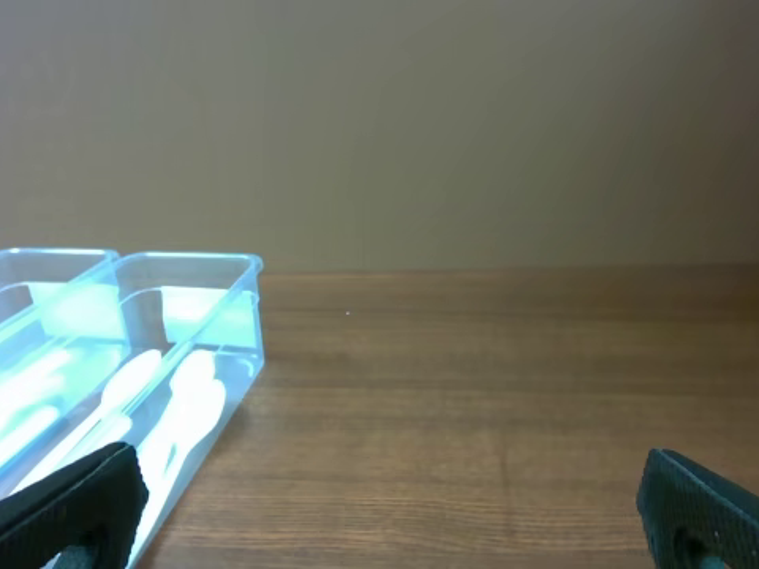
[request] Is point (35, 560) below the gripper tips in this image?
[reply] yes
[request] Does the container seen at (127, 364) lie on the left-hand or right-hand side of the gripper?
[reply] left
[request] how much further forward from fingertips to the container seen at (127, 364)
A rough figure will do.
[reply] approximately 0.32 m
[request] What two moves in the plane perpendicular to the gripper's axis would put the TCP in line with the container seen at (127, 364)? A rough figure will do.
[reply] 0.24 m to the left; 0.19 m down
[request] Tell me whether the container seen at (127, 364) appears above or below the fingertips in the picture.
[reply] above
